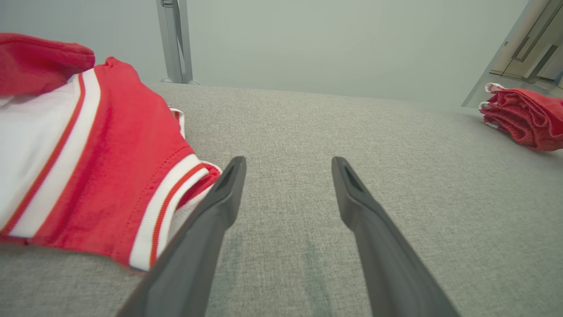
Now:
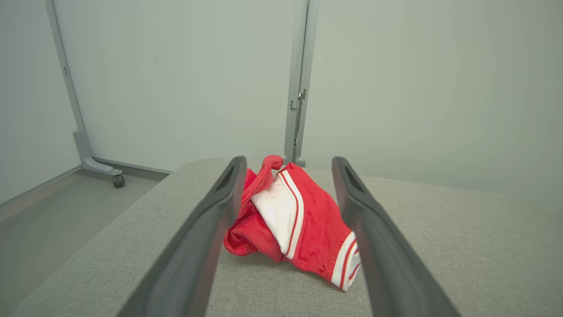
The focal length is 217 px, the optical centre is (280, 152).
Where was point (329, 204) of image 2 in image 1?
[153, 115]
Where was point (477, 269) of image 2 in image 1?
[392, 188]
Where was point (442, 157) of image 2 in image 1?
[355, 71]
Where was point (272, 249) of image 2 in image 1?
out of view
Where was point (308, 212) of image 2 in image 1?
[109, 134]
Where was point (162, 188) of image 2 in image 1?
out of view
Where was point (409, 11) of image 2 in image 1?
out of view
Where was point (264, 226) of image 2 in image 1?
out of view
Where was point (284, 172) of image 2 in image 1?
[86, 72]
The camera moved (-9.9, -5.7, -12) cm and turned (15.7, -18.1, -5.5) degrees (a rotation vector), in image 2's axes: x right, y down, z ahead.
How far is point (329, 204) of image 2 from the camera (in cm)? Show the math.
Same point in image 1: (153, 115)
Lens distortion: small
Corrected for the turn = (153, 115) rotated by (-15.7, 18.1, 5.5) degrees = (235, 169)
Shift in x = 235 - 329 = -94 px
Pixels from centre = 235 - 280 = -45 px
Depth = (focal length · move right - pixels from centre · move ahead) / shift = (217 · (-9.9) - (-45) · (-12)) / (-94) = (-2148.3 - 540) / (-94) = -2688.3 / (-94) = 28.6 cm
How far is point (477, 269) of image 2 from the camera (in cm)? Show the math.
Same point in image 1: (392, 188)
Lens distortion: too large to triangulate
Depth by eye ≈ 25.0 cm
